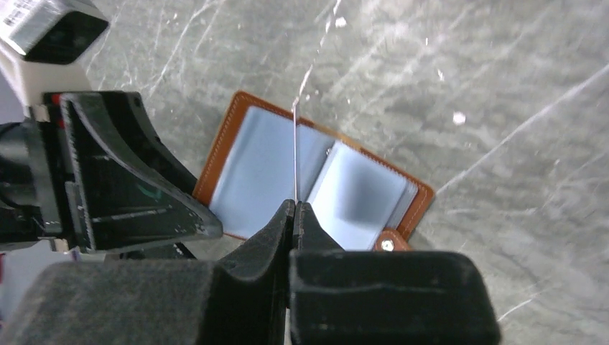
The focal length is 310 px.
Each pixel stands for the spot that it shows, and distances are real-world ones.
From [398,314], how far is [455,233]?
0.599ft

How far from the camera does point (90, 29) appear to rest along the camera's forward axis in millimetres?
192

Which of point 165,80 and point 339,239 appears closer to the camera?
point 339,239

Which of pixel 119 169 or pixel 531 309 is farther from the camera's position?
pixel 119 169

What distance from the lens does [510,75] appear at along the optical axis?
0.578 ft

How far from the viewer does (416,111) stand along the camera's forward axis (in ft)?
0.668

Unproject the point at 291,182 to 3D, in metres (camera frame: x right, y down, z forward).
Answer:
(-0.013, 0.008, 0.219)

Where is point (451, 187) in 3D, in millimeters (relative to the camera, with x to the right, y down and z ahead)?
(88, 11, 193)

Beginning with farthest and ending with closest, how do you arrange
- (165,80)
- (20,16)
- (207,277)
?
(165,80) → (20,16) → (207,277)

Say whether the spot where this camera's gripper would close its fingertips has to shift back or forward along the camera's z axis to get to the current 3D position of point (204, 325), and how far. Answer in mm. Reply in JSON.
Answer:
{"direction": "back", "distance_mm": 117}

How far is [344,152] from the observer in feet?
0.697

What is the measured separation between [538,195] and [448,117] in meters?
0.065

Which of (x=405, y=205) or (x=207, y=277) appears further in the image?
(x=405, y=205)

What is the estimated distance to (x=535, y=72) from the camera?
170mm

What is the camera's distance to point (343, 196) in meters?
0.214

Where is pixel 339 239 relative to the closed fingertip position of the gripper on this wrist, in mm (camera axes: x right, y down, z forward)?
(26, 29, 69)

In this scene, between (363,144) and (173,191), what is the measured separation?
0.437 feet

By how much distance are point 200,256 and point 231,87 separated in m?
0.171

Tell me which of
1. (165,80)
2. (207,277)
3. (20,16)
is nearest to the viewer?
(207,277)

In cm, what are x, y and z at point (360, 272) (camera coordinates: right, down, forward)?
(0.5, 1.1, 3.2)

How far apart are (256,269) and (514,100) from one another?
17.6 centimetres

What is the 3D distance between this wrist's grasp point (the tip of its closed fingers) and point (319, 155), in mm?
76

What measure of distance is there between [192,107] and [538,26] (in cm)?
29.0

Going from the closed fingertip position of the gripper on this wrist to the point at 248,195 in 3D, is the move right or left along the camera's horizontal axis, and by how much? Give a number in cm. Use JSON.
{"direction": "left", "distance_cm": 3.8}

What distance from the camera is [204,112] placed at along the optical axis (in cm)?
31.1

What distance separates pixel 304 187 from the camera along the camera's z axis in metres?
0.223

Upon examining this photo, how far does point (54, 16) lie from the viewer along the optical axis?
168mm
